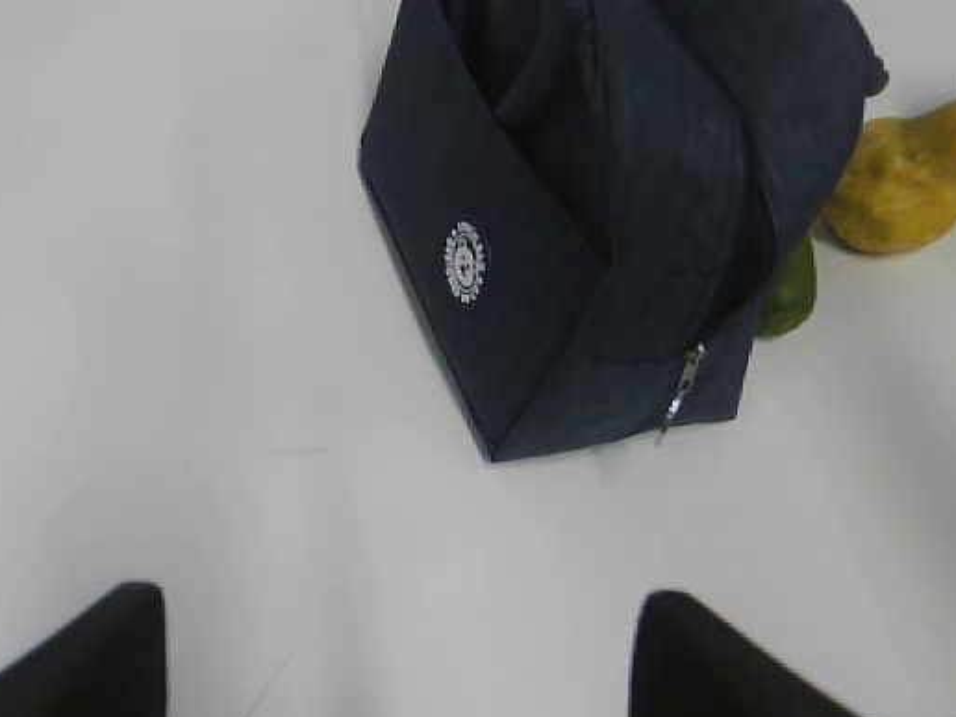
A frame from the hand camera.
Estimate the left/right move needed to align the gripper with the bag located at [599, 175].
Best guess: 0.042 metres to the right.
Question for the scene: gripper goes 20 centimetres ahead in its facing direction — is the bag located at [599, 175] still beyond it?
no
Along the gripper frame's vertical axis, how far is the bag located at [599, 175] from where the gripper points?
The gripper should go 0.051 metres up.
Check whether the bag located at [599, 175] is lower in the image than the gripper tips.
No.
